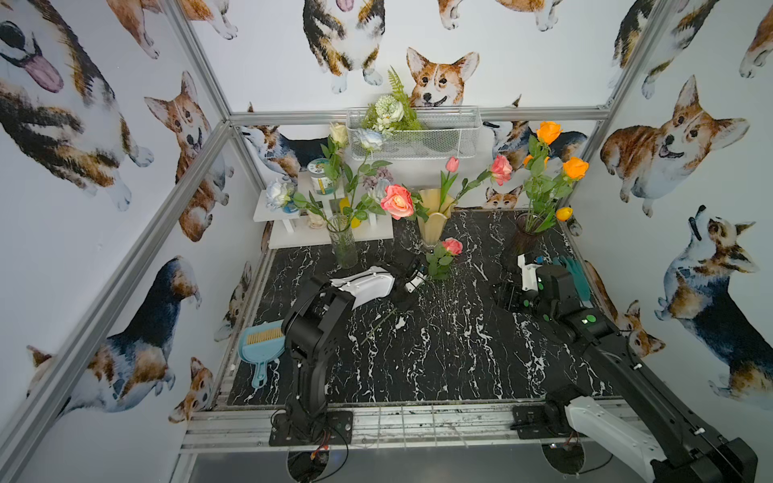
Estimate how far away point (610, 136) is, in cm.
98.4
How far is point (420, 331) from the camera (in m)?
0.917
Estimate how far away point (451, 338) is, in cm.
90.3
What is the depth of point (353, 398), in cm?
80.1
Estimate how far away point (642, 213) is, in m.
0.857
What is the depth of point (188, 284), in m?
0.762
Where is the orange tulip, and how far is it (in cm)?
(563, 214), 80.7 cm
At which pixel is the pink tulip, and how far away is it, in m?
(451, 164), 0.905 m
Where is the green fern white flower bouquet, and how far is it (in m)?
(393, 112), 0.789 m
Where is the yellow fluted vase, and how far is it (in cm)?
(432, 230), 100.7 cm
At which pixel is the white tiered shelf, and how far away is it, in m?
(321, 213), 0.916 m
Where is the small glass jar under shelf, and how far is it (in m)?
(313, 221), 1.174 m
